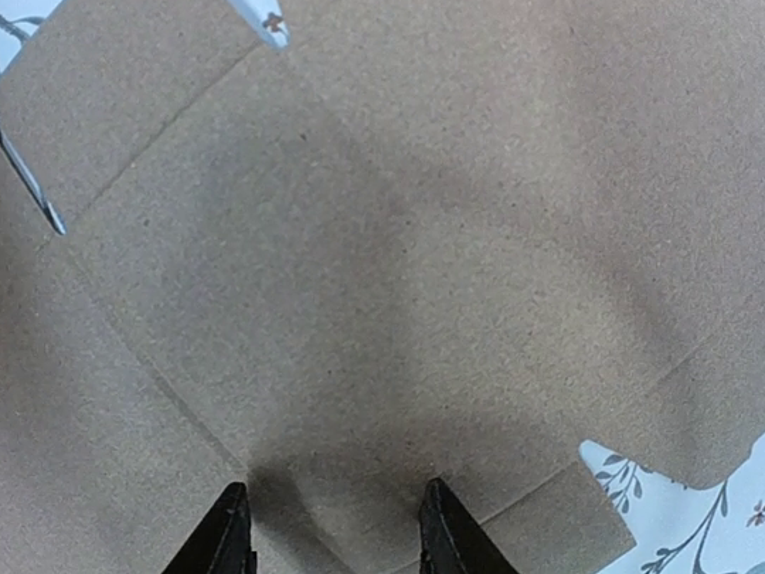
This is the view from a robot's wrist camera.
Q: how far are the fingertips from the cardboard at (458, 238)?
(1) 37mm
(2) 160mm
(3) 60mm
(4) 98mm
3
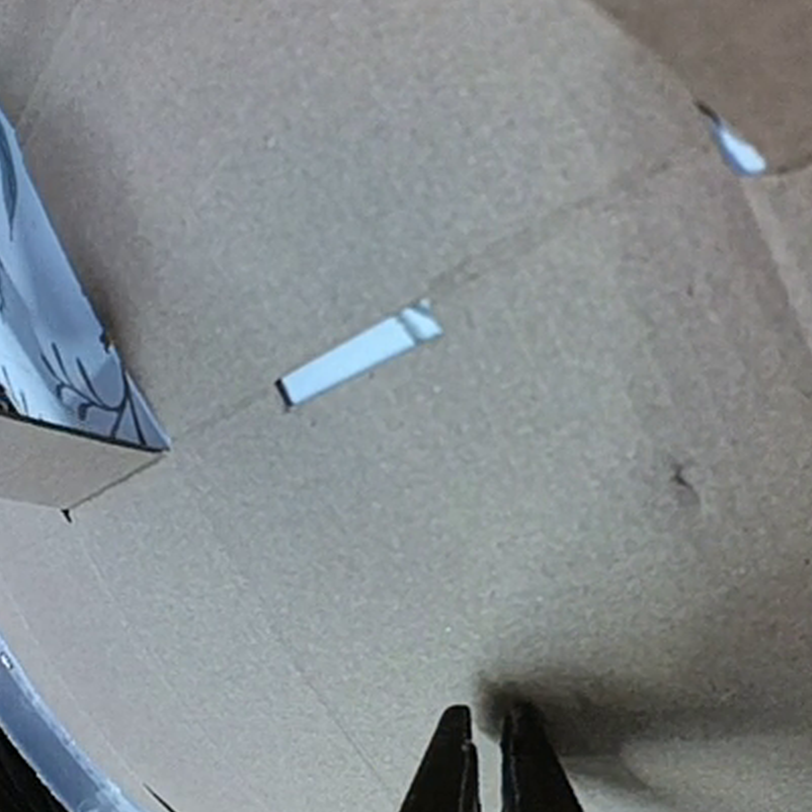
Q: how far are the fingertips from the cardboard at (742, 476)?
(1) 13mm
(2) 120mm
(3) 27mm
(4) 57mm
4
